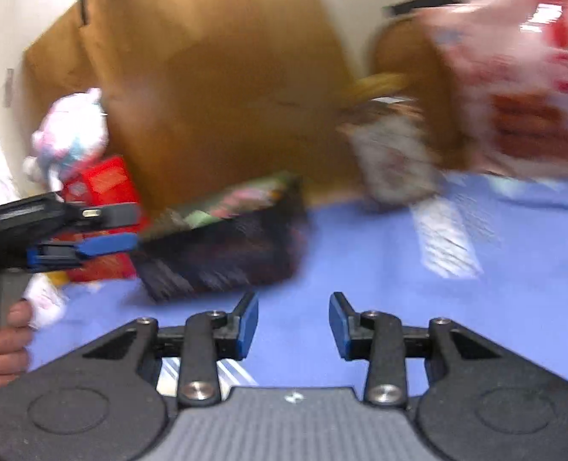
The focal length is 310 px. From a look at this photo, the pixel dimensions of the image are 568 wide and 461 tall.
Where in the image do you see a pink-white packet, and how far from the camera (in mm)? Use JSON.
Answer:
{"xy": [75, 135], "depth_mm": 412}

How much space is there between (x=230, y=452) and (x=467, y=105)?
406 mm

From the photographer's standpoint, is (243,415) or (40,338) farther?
(40,338)

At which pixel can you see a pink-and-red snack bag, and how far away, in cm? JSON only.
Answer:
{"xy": [526, 79], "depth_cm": 22.3}

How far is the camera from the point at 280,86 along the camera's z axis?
41.8 centimetres

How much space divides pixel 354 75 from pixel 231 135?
205 mm

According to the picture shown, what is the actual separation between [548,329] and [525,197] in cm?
15.9

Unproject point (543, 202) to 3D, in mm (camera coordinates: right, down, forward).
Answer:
(239, -25, 220)

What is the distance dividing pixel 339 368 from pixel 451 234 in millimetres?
157

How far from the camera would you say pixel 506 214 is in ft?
0.776

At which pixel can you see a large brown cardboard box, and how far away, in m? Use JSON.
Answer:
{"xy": [215, 71], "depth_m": 0.423}

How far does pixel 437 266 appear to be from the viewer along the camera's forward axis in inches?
8.83

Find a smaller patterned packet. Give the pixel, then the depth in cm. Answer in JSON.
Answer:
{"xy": [394, 160], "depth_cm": 33.6}

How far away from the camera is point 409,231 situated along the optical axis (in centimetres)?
29.4

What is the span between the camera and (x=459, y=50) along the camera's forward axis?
28.4cm

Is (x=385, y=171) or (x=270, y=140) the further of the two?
(x=270, y=140)

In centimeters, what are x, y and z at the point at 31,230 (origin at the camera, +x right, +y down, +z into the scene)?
(-16.0, 0.1, 15.4)

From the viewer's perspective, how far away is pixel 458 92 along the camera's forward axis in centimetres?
32.6

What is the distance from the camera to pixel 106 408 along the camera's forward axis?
0.047 meters

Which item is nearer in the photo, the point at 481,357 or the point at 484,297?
the point at 481,357

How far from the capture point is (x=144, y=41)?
0.419 metres

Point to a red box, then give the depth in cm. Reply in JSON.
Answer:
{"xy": [104, 190], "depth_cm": 46.2}
